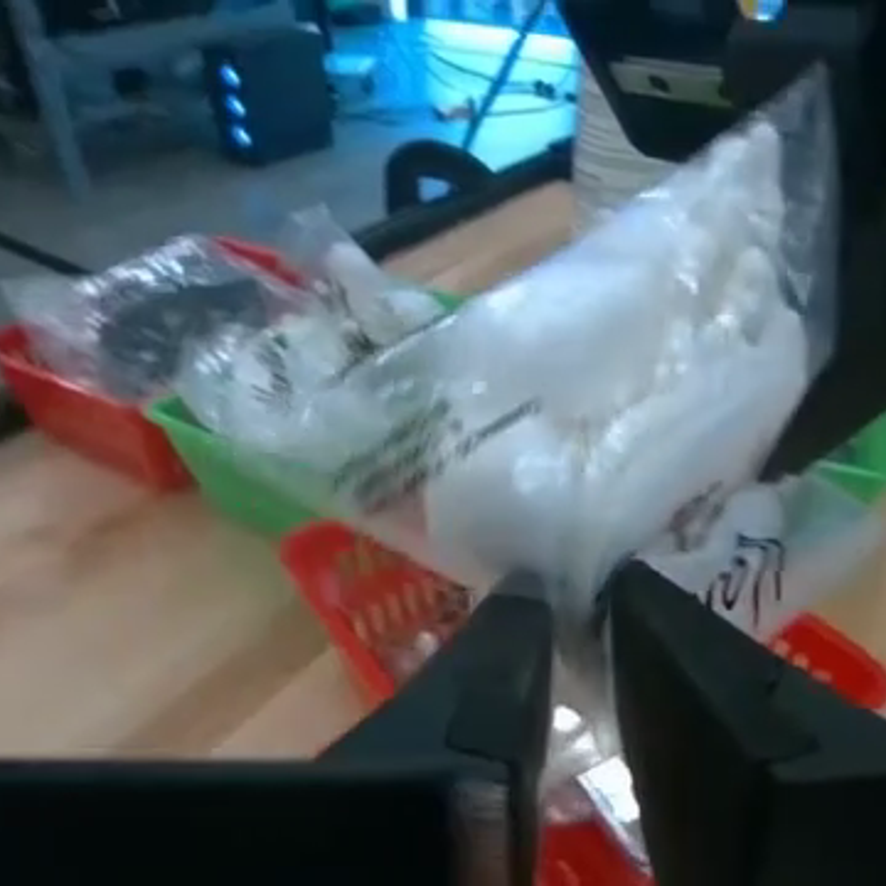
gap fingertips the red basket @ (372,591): 0.178 m
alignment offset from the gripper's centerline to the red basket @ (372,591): left 0.060 m, then down 0.084 m
